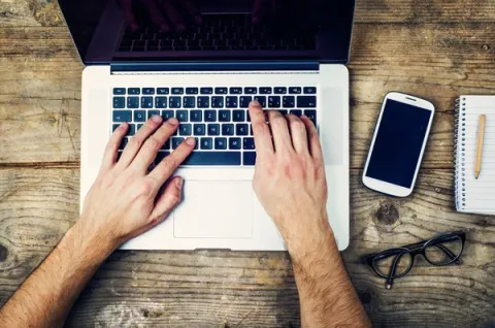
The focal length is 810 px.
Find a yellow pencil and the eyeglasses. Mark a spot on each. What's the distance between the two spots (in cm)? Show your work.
Yellow pencil: at (480, 145), depth ~ 108.4 cm
Eyeglasses: at (407, 254), depth ~ 109.4 cm
Gap in the image plane ~ 17.3 cm
Depth gap = 109.4 - 108.4 = 1.0 cm
Total distance = sqrt(gap in the image plane**2 + depth gap**2) = sqrt(17.3**2 + 1.0**2) = 17.3 cm
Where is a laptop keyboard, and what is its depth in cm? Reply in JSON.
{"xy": [209, 118], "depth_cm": 108.2}
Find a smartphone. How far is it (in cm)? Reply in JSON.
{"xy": [398, 144], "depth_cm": 109.2}
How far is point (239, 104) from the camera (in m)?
1.086
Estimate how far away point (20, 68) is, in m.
1.140
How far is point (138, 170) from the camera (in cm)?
107.9
